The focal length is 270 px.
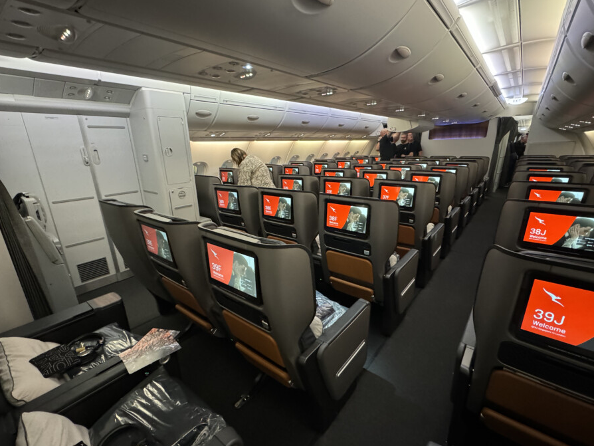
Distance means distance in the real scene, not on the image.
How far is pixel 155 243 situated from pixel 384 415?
209cm

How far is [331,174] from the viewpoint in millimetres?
5878

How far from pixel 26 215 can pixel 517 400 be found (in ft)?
13.2

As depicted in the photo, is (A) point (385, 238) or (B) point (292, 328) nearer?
(B) point (292, 328)

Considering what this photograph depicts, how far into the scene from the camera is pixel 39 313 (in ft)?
7.54

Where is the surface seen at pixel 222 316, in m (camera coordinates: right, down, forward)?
(-0.50, 0.63, 1.74)

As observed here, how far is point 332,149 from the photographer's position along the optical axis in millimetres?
13574

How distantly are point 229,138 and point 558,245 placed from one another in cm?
769

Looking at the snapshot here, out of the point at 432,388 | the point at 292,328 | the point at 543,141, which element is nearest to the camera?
the point at 292,328

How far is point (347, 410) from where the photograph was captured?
6.02 ft

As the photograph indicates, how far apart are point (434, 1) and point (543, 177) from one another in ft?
10.2

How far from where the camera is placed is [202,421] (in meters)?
1.17

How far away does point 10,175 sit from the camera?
10.6 feet

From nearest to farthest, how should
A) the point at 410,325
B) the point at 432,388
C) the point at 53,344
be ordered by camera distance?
the point at 53,344, the point at 432,388, the point at 410,325

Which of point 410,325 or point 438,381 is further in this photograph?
point 410,325

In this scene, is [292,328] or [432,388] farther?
[432,388]

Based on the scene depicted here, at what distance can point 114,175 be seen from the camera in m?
4.13

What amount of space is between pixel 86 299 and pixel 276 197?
10.5 ft

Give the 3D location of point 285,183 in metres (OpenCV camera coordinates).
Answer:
(-0.22, -0.71, 4.83)

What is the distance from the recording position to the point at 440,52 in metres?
2.98

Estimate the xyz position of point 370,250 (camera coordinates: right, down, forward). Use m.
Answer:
(0.62, 0.24, 2.29)

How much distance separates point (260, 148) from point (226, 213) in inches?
249

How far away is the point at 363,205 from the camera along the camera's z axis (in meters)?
2.24
